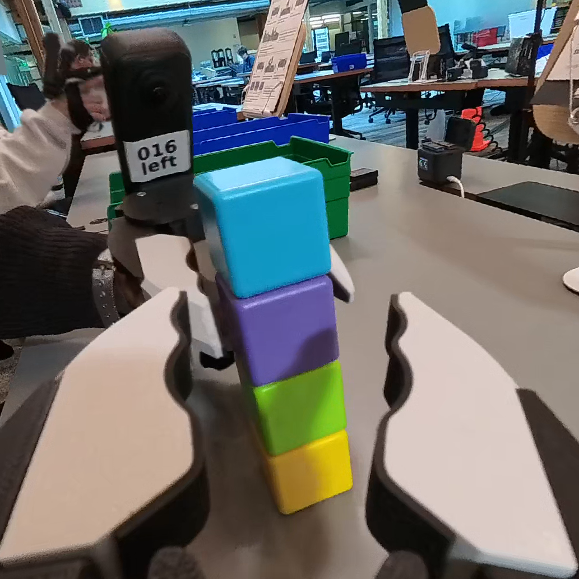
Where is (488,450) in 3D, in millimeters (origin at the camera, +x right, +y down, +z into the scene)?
(34, 28, 76)

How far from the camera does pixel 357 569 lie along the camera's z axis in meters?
0.197

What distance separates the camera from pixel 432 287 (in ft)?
1.414

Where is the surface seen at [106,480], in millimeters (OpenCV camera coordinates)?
(-29, 31, 70)

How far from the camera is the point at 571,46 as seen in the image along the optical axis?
0.350 meters

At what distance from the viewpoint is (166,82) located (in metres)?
0.248

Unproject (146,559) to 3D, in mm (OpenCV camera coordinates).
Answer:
(-22, 41, 65)

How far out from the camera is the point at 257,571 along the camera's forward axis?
0.664 ft

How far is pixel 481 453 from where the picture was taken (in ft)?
0.249

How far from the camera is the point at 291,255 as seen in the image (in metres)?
0.168

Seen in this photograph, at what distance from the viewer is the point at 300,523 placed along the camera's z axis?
0.728 ft

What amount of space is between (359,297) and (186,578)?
1.260 feet

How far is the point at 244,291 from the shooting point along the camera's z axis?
16.8 centimetres
